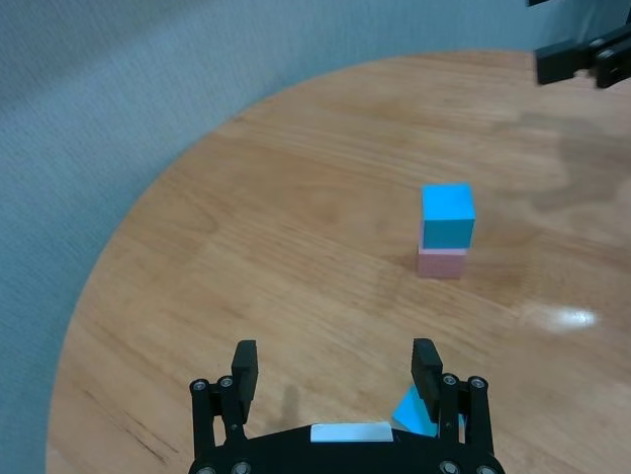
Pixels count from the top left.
Looking at the spot at pixel column 484, row 47 and the spot at pixel column 596, row 235, what sits nearer the lens is the spot at pixel column 596, row 235.
Looking at the spot at pixel column 293, row 363 and the spot at pixel column 94, row 155, what sits nearer the lens is the spot at pixel column 293, row 363.
Looking at the spot at pixel column 351, row 102 and the spot at pixel column 558, row 252, what sits nearer the lens is the spot at pixel column 558, row 252.
The camera sees the spot at pixel column 151, row 75 at a depth of 0.37 m.
